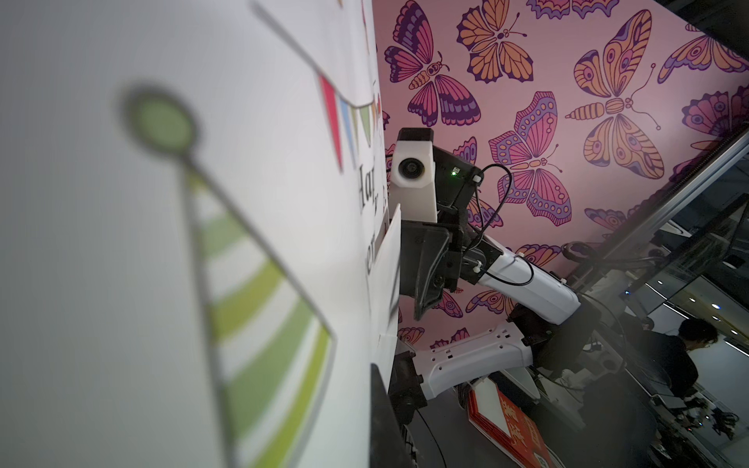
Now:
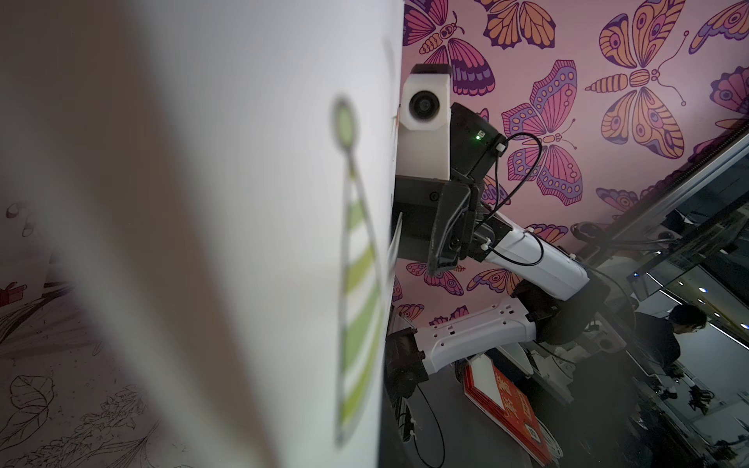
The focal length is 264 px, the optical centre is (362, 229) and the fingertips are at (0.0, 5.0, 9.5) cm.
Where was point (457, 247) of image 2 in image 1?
[440, 284]
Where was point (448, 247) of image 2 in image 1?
[433, 285]
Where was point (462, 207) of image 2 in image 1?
[443, 251]
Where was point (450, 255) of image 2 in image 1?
[435, 292]
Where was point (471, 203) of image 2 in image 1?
[452, 244]
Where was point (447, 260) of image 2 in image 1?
[432, 297]
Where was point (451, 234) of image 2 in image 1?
[435, 274]
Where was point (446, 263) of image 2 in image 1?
[431, 300]
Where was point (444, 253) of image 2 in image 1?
[429, 290]
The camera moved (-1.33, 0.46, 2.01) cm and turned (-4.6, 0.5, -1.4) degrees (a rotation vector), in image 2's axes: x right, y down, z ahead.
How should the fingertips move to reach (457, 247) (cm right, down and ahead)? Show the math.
Match in image 1: (440, 284)
Lens distortion: small
With the camera's turn undone = (440, 284) rotated by (4.6, -0.5, 1.4) degrees = (435, 264)
Parallax in x = 435 - 457 = -22 px
Pixels from centre = 435 - 362 = 73 px
Depth = (focal length × move right - pixels from centre × move ahead) / parallax = (264 × (-1.33) - 73 × 2.01) / (-22) = (-351.12 - 146.73) / (-22) = -497.85 / (-22) = 22.6 cm
Right of the camera = (x - centre x) × depth / focal length = (457 - 362) × 22.6 / 264 = 8.1 cm
Down from the camera = (y - centre y) × depth / focal length = (247 - 229) × 22.6 / 264 = 1.5 cm
From the fingertips = (right, down, depth) - fingertips = (8.1, 1.5, 22.6) - (0.0, 5.0, 9.5) = (8.1, -3.5, 13.1) cm
Would closing now pinch that exact spot? no
